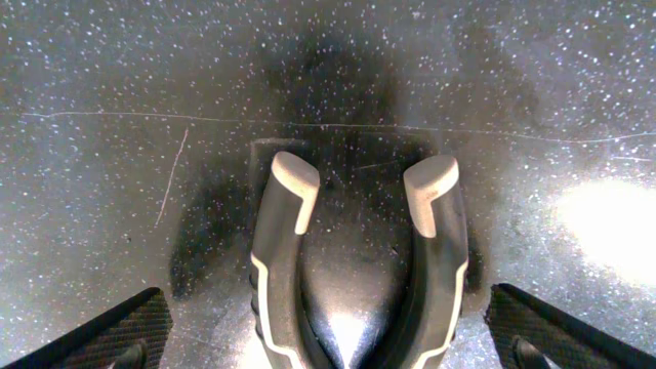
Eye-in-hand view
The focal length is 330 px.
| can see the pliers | Yes |
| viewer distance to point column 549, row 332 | 7 cm |
